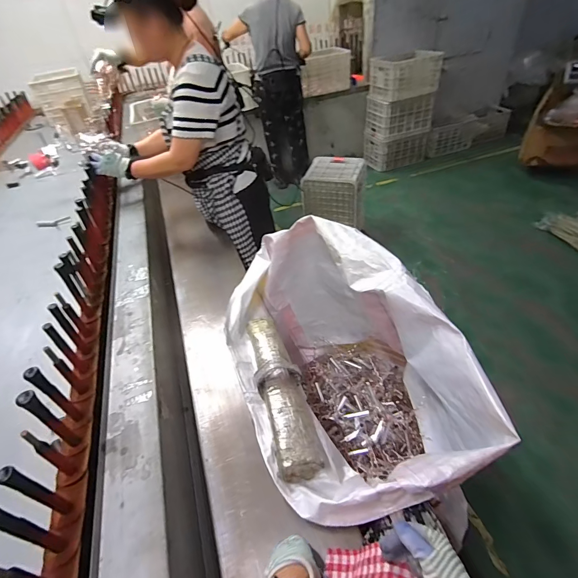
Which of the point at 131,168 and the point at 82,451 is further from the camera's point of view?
the point at 131,168

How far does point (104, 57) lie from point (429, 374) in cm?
186.6

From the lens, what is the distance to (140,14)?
1.071 m

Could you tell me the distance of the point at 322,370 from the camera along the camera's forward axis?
4.096 ft

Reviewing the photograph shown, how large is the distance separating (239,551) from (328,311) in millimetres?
777

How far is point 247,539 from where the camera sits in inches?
24.29

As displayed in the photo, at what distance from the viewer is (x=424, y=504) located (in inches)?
23.32

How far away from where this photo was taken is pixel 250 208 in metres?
1.384

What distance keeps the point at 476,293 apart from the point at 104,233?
5.969 ft

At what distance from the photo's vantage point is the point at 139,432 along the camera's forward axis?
0.596 meters

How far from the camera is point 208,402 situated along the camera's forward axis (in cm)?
81.7

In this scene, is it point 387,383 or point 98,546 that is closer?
point 98,546

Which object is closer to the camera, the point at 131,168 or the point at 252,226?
the point at 131,168

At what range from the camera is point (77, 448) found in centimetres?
55.5

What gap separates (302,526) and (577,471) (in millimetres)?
1145

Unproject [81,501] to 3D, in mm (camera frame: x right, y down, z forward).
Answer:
(-299, 305, 497)

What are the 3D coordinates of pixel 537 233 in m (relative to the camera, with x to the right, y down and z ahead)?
(1.576, -0.351, 2.195)

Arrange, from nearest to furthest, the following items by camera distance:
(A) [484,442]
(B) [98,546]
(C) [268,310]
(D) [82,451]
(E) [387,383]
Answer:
(B) [98,546] → (D) [82,451] → (A) [484,442] → (C) [268,310] → (E) [387,383]

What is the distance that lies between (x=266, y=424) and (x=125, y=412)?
292mm

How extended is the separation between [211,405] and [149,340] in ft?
0.685

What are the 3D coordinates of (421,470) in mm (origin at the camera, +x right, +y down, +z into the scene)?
(222, 304, 580)

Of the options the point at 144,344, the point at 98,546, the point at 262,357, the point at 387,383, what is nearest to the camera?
the point at 98,546

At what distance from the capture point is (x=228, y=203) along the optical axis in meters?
1.333
